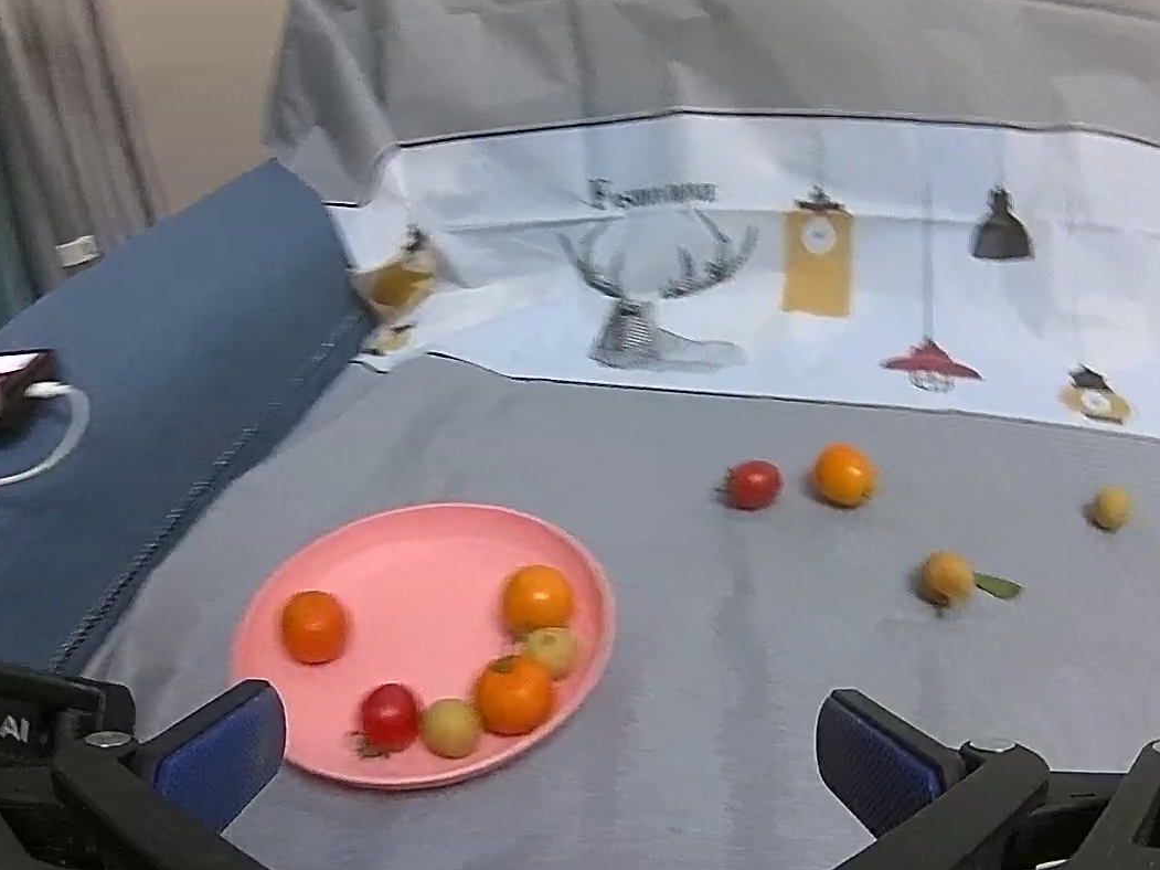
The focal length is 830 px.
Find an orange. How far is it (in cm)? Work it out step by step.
Location: (844, 475)
Opposite edges: (813, 463), (875, 491)
Size in the image = √((875 - 813)² + (491 - 463)²) = 68 px
Real size ≈ 4.2 cm
Depth = focal length · real size / size in the image = 830 · 4.2 / 68 = 51.3 cm
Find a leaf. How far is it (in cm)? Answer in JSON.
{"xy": [998, 586], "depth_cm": 41.5}
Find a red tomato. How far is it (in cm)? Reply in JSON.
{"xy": [754, 483], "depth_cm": 49.5}
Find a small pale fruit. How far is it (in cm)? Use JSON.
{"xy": [1109, 508], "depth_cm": 43.1}
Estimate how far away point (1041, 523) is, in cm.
44.9
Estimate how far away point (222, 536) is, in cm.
50.2
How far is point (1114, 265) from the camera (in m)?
0.58
